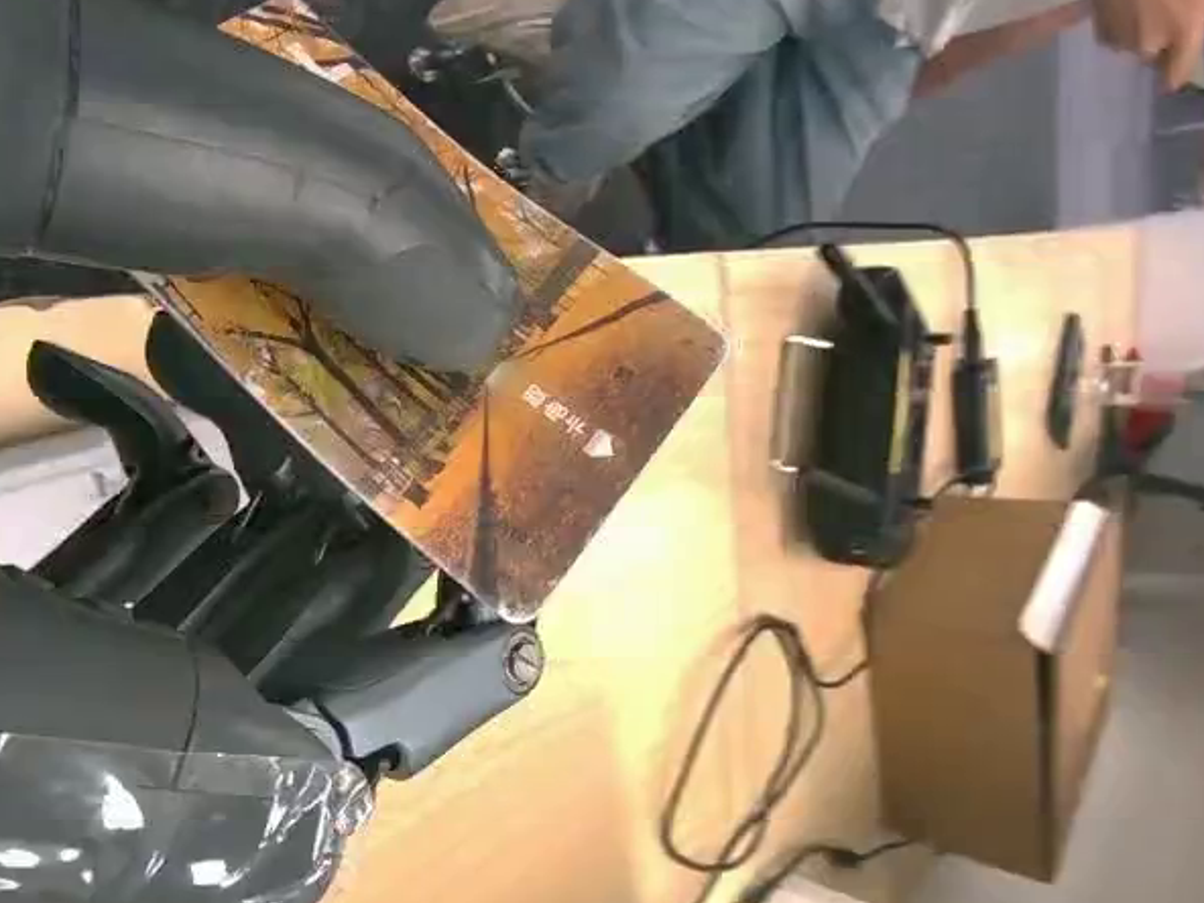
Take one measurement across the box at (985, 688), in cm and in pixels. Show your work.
True span ≈ 28.2 cm
Edges: (966, 854), (1008, 501)
Span in pixels = √((1008 − 966)² + (854 − 501)²) = 355 px
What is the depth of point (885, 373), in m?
0.540
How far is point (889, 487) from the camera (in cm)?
52.3
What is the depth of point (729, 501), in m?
0.516
